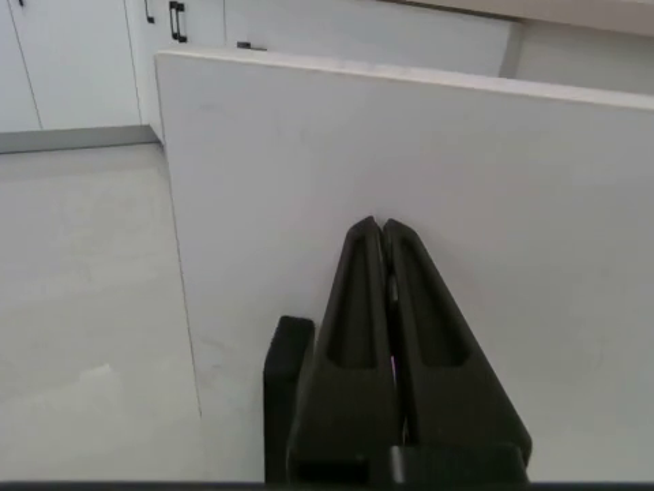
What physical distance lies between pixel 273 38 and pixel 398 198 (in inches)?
32.74

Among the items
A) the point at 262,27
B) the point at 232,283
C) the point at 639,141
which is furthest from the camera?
the point at 262,27

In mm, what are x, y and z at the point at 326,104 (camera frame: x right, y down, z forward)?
(0, -36, 112)

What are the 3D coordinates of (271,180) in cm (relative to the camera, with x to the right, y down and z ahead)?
(-1.5, -1.8, 12.4)

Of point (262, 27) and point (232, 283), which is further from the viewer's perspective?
point (262, 27)

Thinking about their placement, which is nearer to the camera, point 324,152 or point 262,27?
point 324,152

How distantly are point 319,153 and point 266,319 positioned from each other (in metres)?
0.060

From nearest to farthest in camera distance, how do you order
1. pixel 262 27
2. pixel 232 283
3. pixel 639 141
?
1. pixel 639 141
2. pixel 232 283
3. pixel 262 27

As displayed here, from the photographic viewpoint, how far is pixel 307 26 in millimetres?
699

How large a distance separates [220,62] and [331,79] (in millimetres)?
29

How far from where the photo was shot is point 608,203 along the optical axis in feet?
0.360

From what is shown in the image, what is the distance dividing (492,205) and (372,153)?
0.035m

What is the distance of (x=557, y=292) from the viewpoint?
0.122m

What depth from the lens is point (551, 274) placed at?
12.0 centimetres

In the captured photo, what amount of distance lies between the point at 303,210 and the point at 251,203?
0.60 inches

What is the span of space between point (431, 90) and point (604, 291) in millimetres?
75

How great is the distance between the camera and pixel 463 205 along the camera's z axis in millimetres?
116

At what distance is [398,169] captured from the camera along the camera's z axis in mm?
116

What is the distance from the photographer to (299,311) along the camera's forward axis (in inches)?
5.62

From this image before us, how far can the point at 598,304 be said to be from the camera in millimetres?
122

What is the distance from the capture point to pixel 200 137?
121 mm

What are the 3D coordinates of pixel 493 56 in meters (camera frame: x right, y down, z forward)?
(0.150, -0.170, 0.387)
